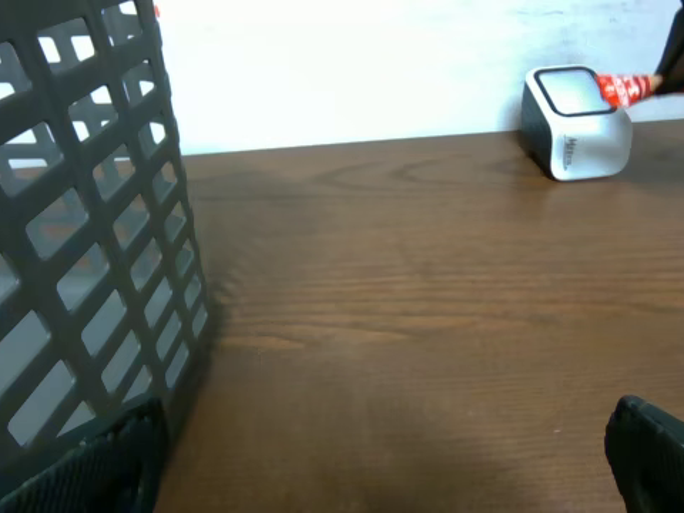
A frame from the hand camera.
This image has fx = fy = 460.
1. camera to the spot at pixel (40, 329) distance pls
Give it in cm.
16 cm
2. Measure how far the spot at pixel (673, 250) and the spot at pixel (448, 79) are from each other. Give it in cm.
32 cm
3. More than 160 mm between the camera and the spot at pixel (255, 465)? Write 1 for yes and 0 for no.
1
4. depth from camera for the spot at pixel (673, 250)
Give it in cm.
37 cm
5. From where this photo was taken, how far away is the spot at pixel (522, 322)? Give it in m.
0.32 m
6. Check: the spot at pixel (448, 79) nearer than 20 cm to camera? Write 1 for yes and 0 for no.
0
